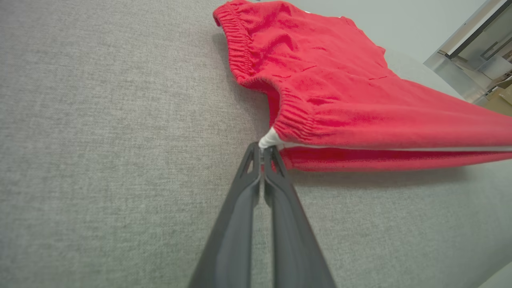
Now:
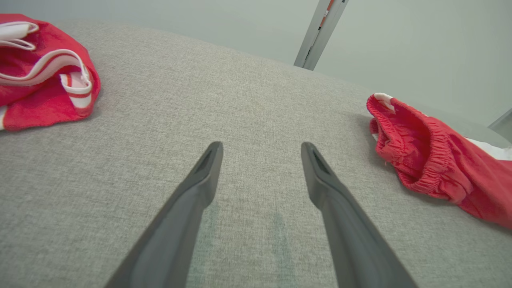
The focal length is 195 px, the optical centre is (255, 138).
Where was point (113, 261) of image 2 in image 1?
[0, 130]
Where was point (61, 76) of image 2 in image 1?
out of view
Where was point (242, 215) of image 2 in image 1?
[148, 93]
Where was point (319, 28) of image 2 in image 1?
out of view
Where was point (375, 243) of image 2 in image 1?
on the gripper
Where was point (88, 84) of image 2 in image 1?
out of view
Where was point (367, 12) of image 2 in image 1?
out of view
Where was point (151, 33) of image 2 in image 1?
out of view
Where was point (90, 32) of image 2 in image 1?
out of view
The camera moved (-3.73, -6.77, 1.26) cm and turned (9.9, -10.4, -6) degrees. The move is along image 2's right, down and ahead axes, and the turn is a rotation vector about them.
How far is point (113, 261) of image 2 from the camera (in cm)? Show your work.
Match in image 1: (0, 130)
Lens distortion: too large to triangulate
Depth: about 10.3 cm
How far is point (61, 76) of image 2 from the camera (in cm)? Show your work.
Match in image 1: out of view, so can't triangulate
Depth: about 15.3 cm
